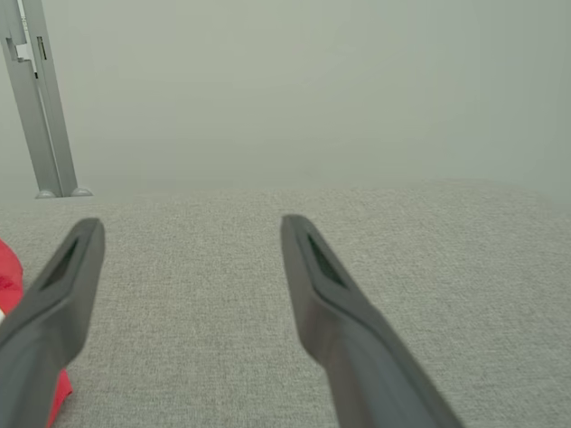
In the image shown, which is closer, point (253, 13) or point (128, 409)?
point (128, 409)

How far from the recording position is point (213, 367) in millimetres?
258

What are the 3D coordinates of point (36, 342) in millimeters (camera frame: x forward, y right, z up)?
(70, -42, -22)

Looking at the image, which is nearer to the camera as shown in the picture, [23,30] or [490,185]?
[490,185]

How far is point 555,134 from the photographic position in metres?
0.827

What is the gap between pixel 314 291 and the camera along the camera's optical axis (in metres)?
0.089

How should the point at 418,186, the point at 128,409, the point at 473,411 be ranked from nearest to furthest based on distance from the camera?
the point at 128,409 → the point at 473,411 → the point at 418,186

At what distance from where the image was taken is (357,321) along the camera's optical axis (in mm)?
84

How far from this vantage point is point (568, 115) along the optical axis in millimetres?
815

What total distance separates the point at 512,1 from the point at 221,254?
2.012ft

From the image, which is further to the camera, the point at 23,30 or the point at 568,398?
the point at 23,30

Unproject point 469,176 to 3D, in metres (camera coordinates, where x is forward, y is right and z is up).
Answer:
(0.842, 0.300, 0.065)

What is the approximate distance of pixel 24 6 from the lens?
1.916 ft

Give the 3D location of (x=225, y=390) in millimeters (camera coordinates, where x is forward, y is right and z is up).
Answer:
(247, -33, -96)

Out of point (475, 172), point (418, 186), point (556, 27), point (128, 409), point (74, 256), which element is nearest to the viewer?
point (74, 256)

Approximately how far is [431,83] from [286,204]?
42.2cm

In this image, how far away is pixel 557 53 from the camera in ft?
2.497

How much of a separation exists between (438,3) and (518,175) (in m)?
0.332

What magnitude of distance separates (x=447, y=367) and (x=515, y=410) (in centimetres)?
3.5

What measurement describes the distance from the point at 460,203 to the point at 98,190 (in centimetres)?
56.1

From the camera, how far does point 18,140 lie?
67.3 centimetres

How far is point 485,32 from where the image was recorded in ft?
2.382

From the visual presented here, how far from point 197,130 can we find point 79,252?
2.156 ft
